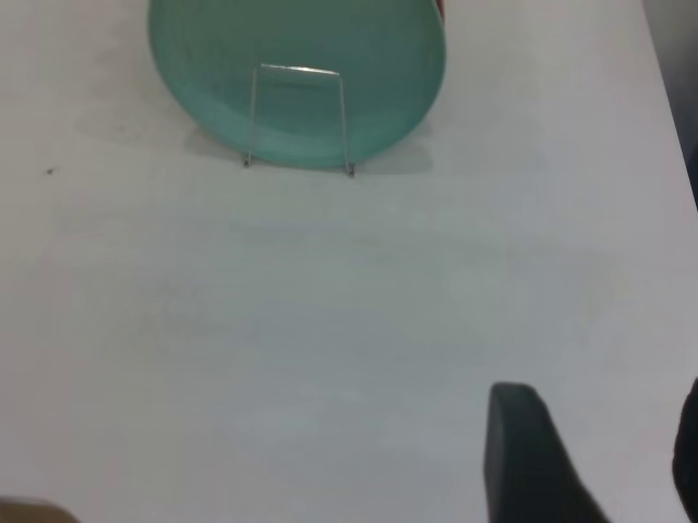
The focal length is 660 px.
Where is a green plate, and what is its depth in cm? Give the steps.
Position in the image: (384, 44)
Edge pixels: (166, 83), (441, 83)
Size in pixels = 441 - 166 = 275 px
Physical size ≈ 20.8 cm
Depth = focal length × physical size / size in pixels = 660 × 20.8 / 275 = 49.9 cm
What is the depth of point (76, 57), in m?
0.580
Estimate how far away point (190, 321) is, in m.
0.459
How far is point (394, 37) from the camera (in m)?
0.512
